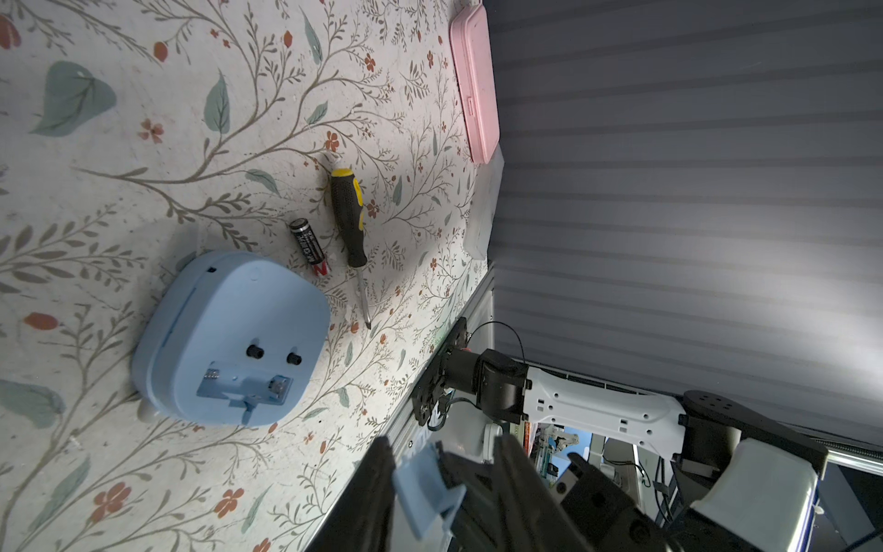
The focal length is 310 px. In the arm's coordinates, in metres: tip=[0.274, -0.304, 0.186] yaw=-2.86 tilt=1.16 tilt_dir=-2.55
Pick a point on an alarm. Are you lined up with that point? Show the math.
Alarm: at (229, 335)
Where the gripper would land if lowered vertically: (194, 366)
Gap right in the image ≈ 0.017 m
Gap up in the image ≈ 0.010 m
Image right, in the arm's axes = (cos(yaw), sin(yaw)) = (cos(-2.86), sin(-2.86)) = (-0.961, -0.278)
Image up, in the arm's axes = (-sin(yaw), cos(yaw)) = (0.278, -0.961)
Move = gap right · image right + gap up · image up = 0.017 · (-0.961, -0.278) + 0.010 · (0.278, -0.961) = (-0.014, -0.014) m
Target = tip + move = (0.274, -0.304) + (-0.014, -0.014) = (0.260, -0.318) m
Distance to move = √((-0.014)² + (-0.014)²) = 0.01980 m
Lined up (within 0.02 m)? 0.01980 < 0.02, so yes
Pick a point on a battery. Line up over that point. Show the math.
Battery: at (309, 247)
Where the gripper would land if lowered vertically: (194, 366)
Gap right in the image ≈ 0.097 m
Gap up in the image ≈ 0.044 m
Image right, in the arm's axes = (cos(yaw), sin(yaw)) = (cos(-2.86), sin(-2.86)) = (-0.961, -0.278)
Image up, in the arm's axes = (-sin(yaw), cos(yaw)) = (0.278, -0.961)
Move = gap right · image right + gap up · image up = 0.097 · (-0.961, -0.278) + 0.044 · (0.278, -0.961) = (-0.081, -0.069) m
Target = tip + move = (0.274, -0.304) + (-0.081, -0.069) = (0.193, -0.373) m
Distance to move = √((-0.081)² + (-0.069)²) = 0.106 m
Lined up to begin with (within 0.02 m)? 0.106 ≥ 0.02, so no
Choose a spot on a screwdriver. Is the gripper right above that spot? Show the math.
Screwdriver: at (351, 229)
Where the gripper would land if lowered vertically: (194, 366)
Gap right in the image ≈ 0.135 m
Gap up in the image ≈ 0.054 m
Image right, in the arm's axes = (cos(yaw), sin(yaw)) = (cos(-2.86), sin(-2.86)) = (-0.961, -0.278)
Image up, in the arm's axes = (-sin(yaw), cos(yaw)) = (0.278, -0.961)
Move = gap right · image right + gap up · image up = 0.135 · (-0.961, -0.278) + 0.054 · (0.278, -0.961) = (-0.115, -0.089) m
Target = tip + move = (0.274, -0.304) + (-0.115, -0.089) = (0.159, -0.393) m
Distance to move = √((-0.115)² + (-0.089)²) = 0.145 m
Lined up (within 0.02 m)? 0.145 ≥ 0.02, so no
